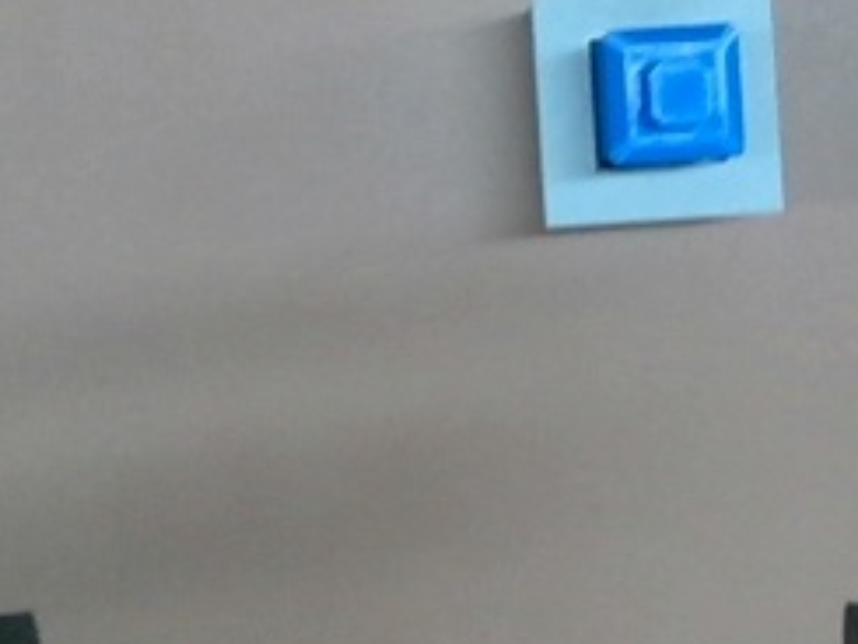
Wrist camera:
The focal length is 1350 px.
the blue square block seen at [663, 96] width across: 52 mm
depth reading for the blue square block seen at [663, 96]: 486 mm
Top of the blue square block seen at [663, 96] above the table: 107 mm
